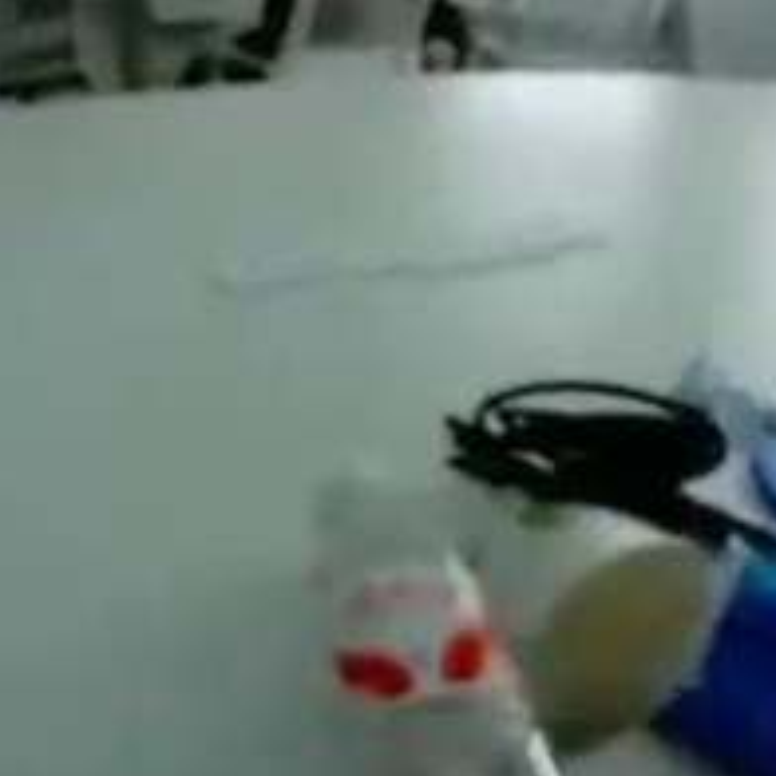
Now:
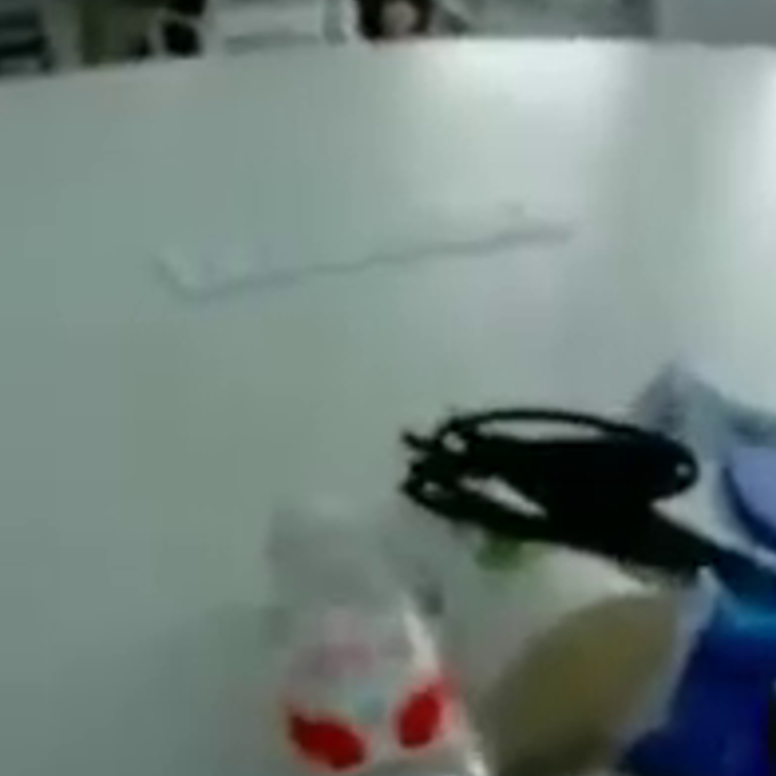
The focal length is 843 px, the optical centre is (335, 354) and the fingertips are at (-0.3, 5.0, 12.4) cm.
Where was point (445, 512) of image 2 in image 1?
[487, 479]
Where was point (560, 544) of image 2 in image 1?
[597, 505]
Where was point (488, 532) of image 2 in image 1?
[529, 495]
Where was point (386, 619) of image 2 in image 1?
[431, 568]
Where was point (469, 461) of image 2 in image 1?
[509, 440]
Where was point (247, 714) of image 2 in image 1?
[289, 670]
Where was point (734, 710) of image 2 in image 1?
[764, 677]
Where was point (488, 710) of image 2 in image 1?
[530, 653]
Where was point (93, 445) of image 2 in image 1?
[141, 428]
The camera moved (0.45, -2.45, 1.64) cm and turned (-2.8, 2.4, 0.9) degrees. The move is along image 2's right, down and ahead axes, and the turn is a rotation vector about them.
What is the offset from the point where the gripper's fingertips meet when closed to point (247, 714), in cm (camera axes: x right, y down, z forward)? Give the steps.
In image 1: (289, 670)
Lens distortion: too large to triangulate
Depth by eye ≈ 25.6 cm
Right of the camera ≈ -2.9 cm
Down from the camera ≈ 11.8 cm
Offset = (right, down, depth) - fingertips = (-2.9, 11.8, 25.6) - (-0.3, 5.0, 12.4) = (-2.6, 6.8, 13.2) cm
Between the fingers? no
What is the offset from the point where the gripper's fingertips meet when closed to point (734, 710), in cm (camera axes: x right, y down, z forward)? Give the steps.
In image 1: (764, 677)
Lens distortion: too large to triangulate
Depth by eye ≈ 23.3 cm
Right of the camera ≈ 12.9 cm
Down from the camera ≈ 11.6 cm
Offset = (right, down, depth) - fingertips = (12.9, 11.6, 23.3) - (-0.3, 5.0, 12.4) = (13.2, 6.6, 10.9) cm
Between the fingers? no
